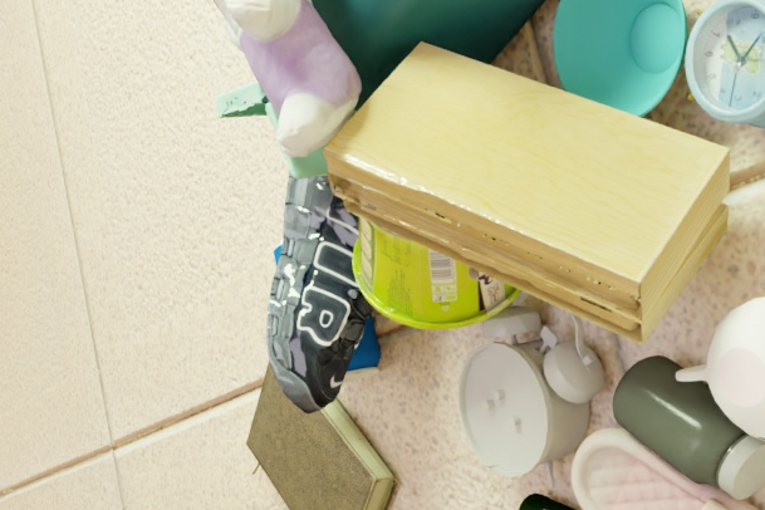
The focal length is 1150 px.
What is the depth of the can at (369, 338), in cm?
111.0
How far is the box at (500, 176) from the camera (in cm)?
79.2
